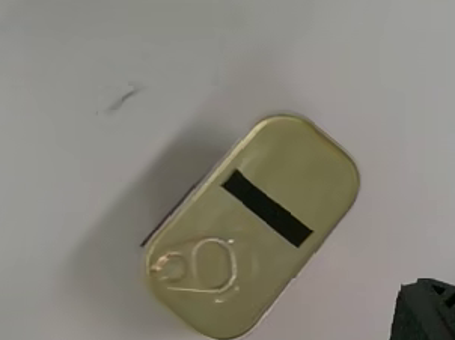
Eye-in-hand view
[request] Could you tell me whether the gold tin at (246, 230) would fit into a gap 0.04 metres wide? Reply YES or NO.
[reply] NO
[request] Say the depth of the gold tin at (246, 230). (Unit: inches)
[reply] Estimated at 9.3 inches.
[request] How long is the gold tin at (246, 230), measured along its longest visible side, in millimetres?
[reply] Roughly 98 millimetres at its longest.
